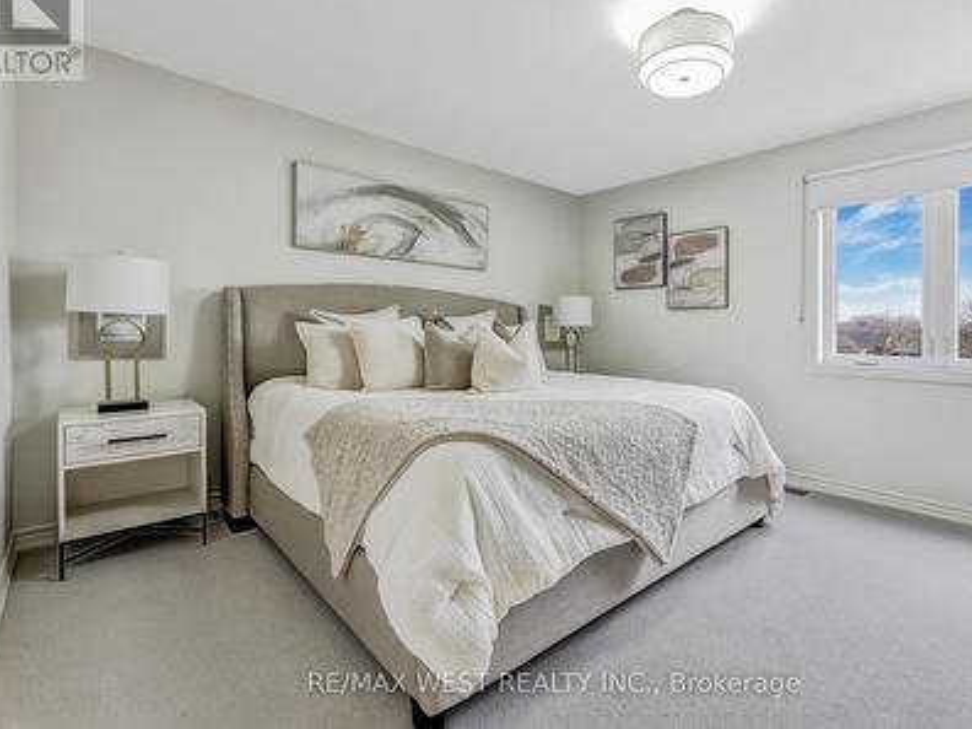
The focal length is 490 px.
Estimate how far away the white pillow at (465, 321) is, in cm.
344.7
